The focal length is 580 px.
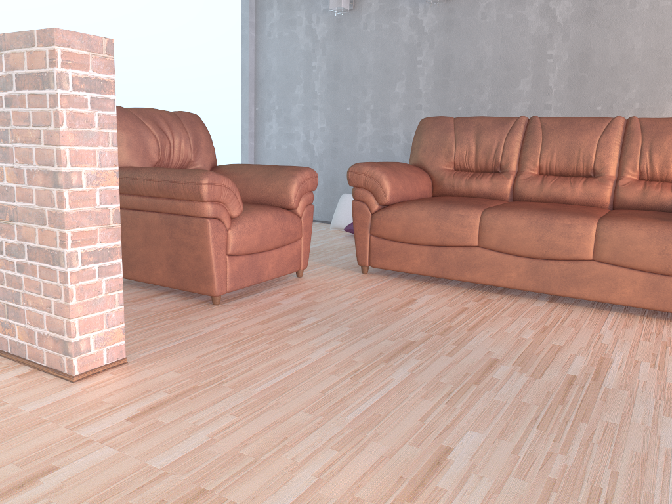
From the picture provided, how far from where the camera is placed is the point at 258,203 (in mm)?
3216

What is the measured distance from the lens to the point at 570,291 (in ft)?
9.35

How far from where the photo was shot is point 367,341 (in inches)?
89.9

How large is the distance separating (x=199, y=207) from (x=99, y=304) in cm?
80

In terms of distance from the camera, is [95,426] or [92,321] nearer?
[95,426]

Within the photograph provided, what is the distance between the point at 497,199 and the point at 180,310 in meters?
2.03

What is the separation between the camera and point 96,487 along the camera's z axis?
4.21 ft

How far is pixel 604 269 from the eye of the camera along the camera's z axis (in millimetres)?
2758

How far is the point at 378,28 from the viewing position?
503 centimetres

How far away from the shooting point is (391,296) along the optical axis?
296 centimetres

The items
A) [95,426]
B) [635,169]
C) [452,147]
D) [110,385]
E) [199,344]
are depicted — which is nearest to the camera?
[95,426]

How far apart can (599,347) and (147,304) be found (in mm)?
1963

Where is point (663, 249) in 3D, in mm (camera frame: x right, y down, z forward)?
(1463, -10, 2598)

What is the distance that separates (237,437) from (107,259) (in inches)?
29.8

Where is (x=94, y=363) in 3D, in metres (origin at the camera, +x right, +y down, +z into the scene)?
(-0.78, 0.36, 1.88)

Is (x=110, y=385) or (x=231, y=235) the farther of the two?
(x=231, y=235)

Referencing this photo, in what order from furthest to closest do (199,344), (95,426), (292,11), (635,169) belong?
(292,11)
(635,169)
(199,344)
(95,426)

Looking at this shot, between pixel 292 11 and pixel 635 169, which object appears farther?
pixel 292 11

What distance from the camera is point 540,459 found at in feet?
4.78

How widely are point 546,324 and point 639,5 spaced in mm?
2740

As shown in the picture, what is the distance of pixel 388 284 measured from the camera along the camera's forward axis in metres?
3.22

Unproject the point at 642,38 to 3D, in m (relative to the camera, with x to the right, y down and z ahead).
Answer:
(2.13, -1.48, 4.04)

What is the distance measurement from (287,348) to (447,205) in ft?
4.59
